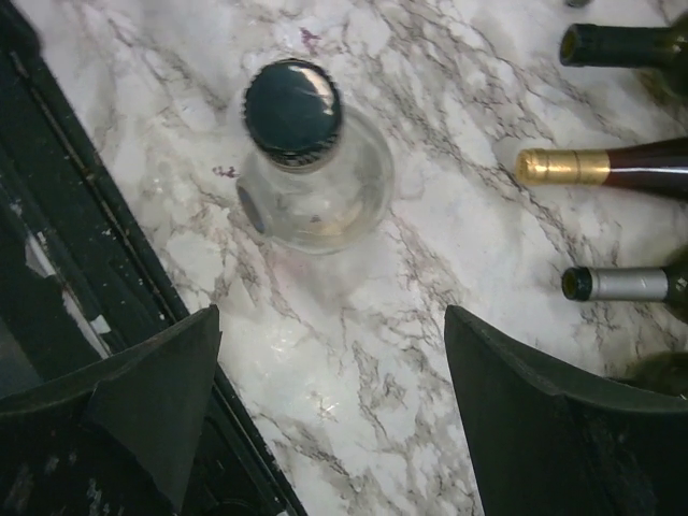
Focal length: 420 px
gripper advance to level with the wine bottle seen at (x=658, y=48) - 23.5 cm
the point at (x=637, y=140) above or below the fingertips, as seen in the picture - above
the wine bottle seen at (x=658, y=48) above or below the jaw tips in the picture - above
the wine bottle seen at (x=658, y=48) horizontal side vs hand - right
